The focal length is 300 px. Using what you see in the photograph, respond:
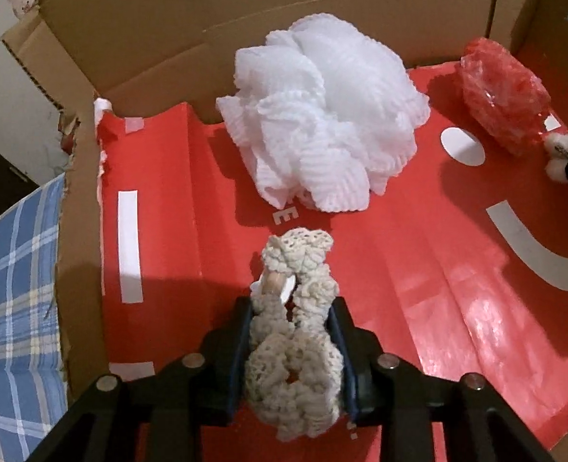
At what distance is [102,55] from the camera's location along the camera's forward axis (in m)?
0.11

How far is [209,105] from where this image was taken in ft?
0.55

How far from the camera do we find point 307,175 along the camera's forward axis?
10.8 centimetres

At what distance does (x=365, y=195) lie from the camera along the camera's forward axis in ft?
0.37

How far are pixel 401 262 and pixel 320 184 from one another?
0.06 m

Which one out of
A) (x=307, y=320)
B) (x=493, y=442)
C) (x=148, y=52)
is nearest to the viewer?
(x=493, y=442)

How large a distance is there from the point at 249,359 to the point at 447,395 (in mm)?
60

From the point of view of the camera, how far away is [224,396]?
0.07m

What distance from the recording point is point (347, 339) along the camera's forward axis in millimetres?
87

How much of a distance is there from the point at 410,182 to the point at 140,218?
141mm

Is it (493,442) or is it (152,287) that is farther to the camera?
(152,287)

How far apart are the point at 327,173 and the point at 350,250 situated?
0.05 m

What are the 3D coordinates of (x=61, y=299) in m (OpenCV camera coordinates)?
(-0.076, 0.023, 0.077)

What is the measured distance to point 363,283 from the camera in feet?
0.43

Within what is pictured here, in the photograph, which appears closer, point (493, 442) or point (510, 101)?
point (493, 442)

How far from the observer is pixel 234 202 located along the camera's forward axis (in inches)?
6.23

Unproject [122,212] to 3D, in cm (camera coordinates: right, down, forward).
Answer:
(-8.0, -0.9, 13.1)

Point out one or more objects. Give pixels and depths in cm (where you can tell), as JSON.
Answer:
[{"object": "red paper", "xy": [433, 283], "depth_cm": 12.5}, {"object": "white mesh pouf", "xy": [322, 114]}, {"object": "red wrapped sponge", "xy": [505, 99], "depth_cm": 12.3}, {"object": "blue plaid cloth", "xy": [9, 283]}, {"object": "cream crochet scrunchie", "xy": [298, 355], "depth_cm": 8.4}]
